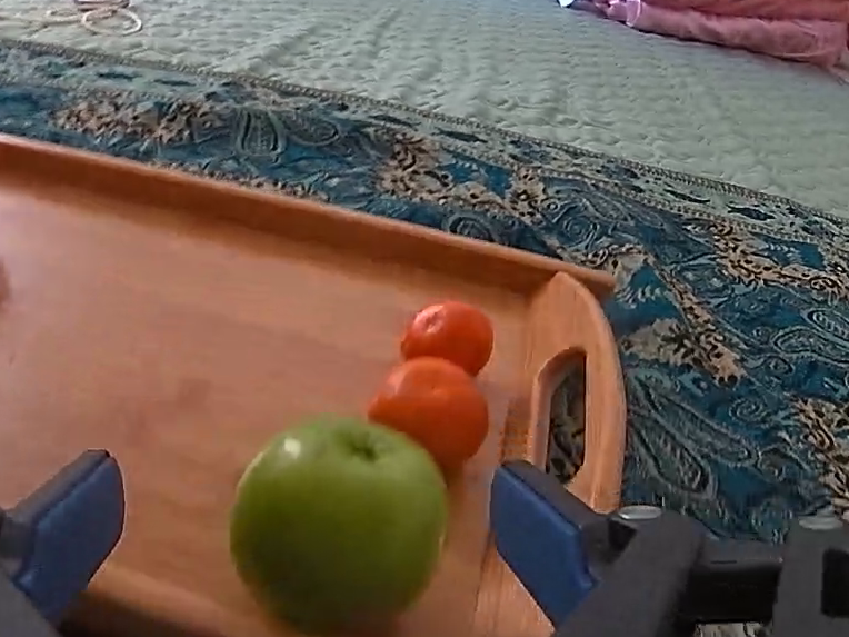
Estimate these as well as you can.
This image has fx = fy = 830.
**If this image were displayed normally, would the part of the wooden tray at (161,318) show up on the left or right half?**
left

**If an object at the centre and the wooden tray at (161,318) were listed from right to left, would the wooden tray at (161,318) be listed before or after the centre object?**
after

